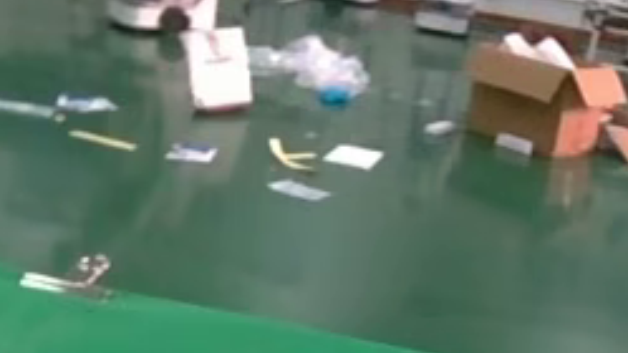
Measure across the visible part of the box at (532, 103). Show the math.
Actual span: about 60.7 cm
Opposite edges: (471, 91), (602, 117)
Span in pixels = sqrt((602 - 471)^2 + (117 - 91)^2) = 134 px
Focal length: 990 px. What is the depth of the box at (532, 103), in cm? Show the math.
Distance = focal length * actual span / span in pixels = 990 * 60.7 / 134 = 448.5 cm
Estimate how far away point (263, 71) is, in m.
5.093
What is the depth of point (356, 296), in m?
2.854
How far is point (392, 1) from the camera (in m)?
7.593
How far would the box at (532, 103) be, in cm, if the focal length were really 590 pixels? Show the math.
Distance = focal length * actual span / span in pixels = 590 * 60.7 / 134 = 267.3 cm
